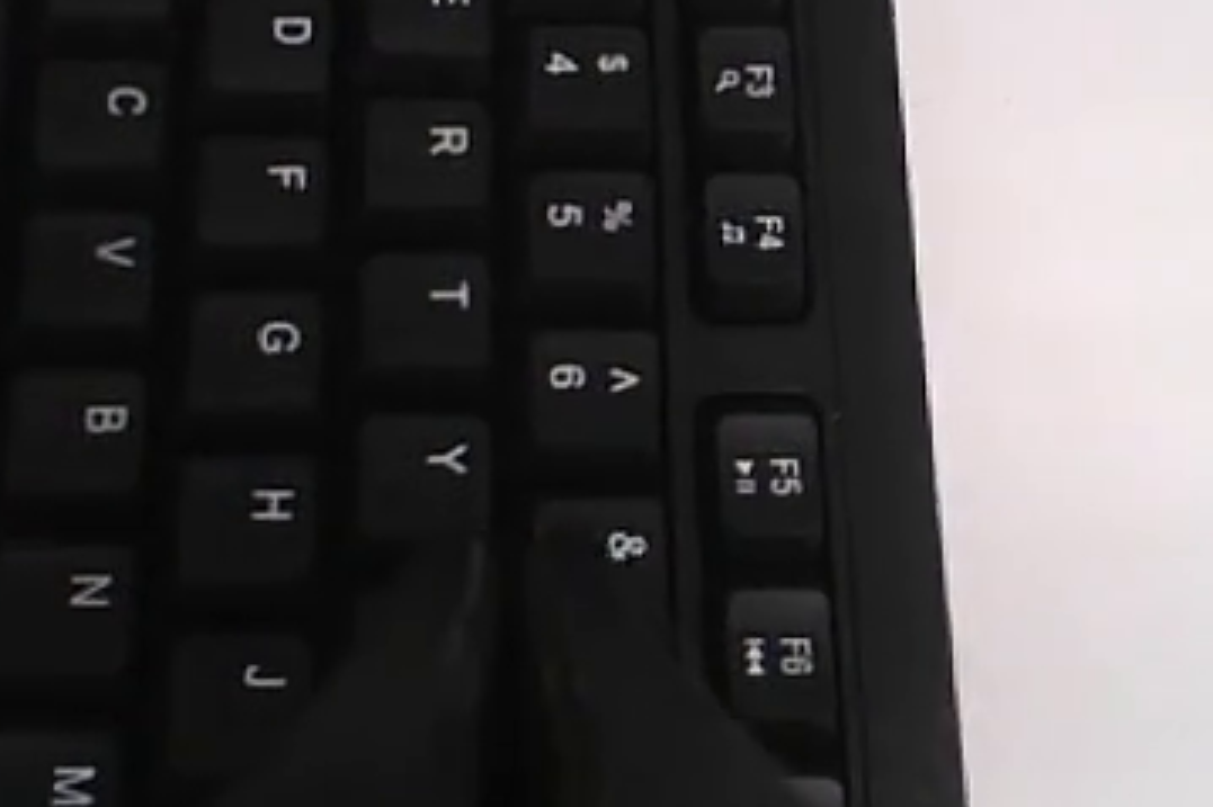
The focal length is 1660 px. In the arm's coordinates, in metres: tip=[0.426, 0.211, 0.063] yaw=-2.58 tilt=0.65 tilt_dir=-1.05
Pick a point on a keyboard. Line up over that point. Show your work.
Keyboard: pixel (302, 106)
Where the gripper would land: (462, 750)
Offset right in the image ~ -0.022 m
Offset up in the image ~ 0.073 m
Image right, in the arm's axes = (cos(yaw), sin(yaw)) = (cos(-2.58), sin(-2.58)) = (-0.846, -0.533)
Image up, in the arm's axes = (-sin(yaw), cos(yaw)) = (0.533, -0.846)
Move = offset right * image right + offset up * image up = -0.022 * (-0.846, -0.533) + 0.073 * (0.533, -0.846) = (0.058, -0.050) m
New position = tip + move = (0.426, 0.211) + (0.058, -0.050) = (0.484, 0.161) m
Distance to move = sqrt(0.058**2 + (-0.050)**2) = 0.077 m
Already lined up (within 0.02 m)? 0.077 >= 0.02, so no
